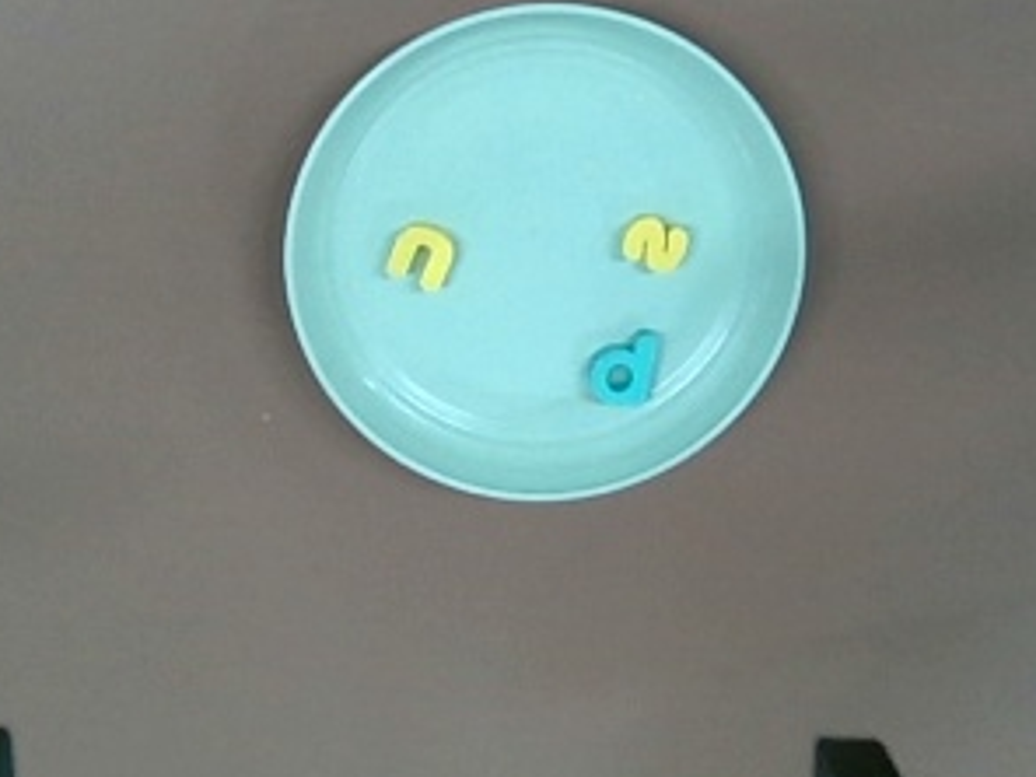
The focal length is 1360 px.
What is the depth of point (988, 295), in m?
0.553
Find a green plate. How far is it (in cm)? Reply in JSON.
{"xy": [386, 376], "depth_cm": 54.4}
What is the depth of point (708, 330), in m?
0.544
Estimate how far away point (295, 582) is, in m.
0.581
